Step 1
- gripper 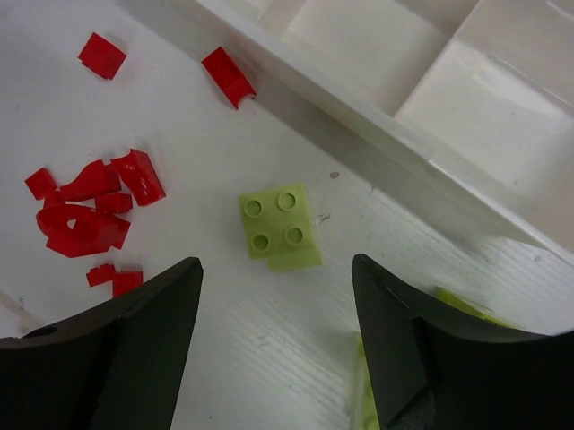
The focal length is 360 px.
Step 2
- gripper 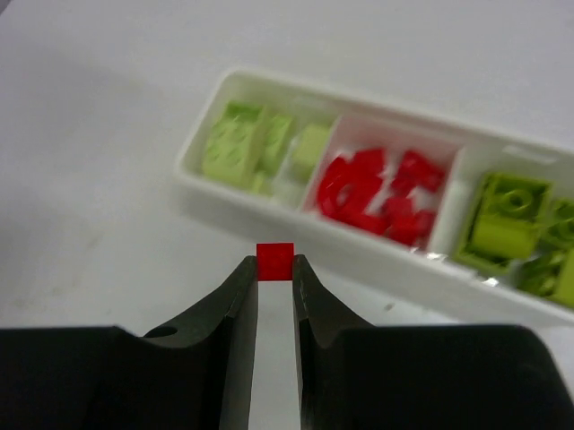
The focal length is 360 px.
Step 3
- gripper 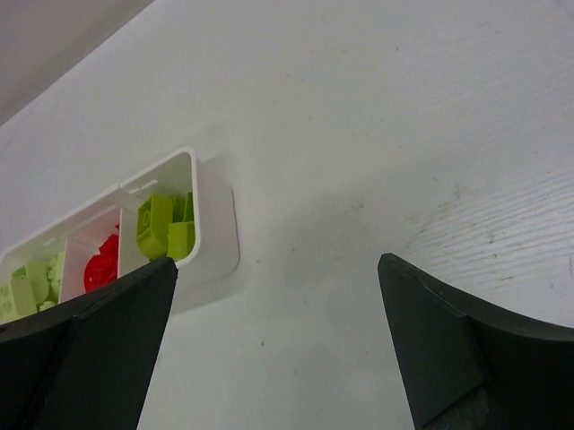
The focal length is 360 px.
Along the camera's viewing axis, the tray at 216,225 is 271 millimetres out.
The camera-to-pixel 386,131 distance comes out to 265 millimetres.
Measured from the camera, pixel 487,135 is 228 millimetres away.
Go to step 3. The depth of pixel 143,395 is 117 millimetres.
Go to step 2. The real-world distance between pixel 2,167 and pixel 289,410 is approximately 356 millimetres.
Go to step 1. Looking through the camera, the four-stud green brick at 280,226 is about 164 millimetres away.
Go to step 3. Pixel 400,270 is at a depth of 121 millimetres.
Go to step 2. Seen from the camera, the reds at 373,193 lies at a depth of 253 millimetres.
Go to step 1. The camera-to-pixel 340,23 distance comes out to 211 millimetres.
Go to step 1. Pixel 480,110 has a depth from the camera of 206 millimetres.
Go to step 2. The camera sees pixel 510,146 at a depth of 215 millimetres.
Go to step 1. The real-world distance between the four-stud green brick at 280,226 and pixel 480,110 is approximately 141 millimetres.
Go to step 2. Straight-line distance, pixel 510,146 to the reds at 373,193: 89 millimetres.
